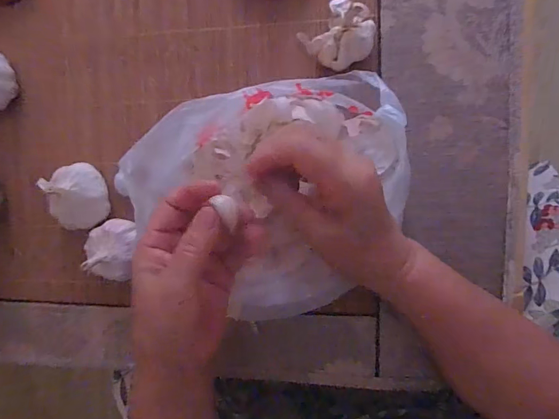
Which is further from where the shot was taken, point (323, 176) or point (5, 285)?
point (5, 285)

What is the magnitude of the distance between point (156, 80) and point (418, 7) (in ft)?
0.802

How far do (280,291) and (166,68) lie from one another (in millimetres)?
236

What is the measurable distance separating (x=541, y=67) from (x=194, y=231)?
827mm

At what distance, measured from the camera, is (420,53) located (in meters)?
0.332

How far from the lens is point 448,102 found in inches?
12.88

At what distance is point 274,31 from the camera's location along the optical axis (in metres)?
0.357

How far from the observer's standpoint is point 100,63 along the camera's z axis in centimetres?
39.0

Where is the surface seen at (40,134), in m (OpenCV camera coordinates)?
(-0.240, -0.074, 0.402)

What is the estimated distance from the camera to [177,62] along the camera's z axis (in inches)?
14.76

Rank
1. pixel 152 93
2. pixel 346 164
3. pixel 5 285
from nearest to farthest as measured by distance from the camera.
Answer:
pixel 346 164 → pixel 152 93 → pixel 5 285

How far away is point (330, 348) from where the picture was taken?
1.138 feet

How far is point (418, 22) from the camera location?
1.089 feet

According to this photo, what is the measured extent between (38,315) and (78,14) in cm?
31.1

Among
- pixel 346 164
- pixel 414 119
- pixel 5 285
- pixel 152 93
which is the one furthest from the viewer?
pixel 5 285

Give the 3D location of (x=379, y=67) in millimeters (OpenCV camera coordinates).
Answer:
(89, -123, 339)

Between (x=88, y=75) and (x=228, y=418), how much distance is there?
40.6 cm

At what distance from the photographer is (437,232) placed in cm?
32.7

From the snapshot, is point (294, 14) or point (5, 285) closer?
point (294, 14)

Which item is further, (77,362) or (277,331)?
(77,362)

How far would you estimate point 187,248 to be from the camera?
0.253 meters

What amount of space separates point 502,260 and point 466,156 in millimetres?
95

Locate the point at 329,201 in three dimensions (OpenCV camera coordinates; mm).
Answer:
(32, -4, 238)
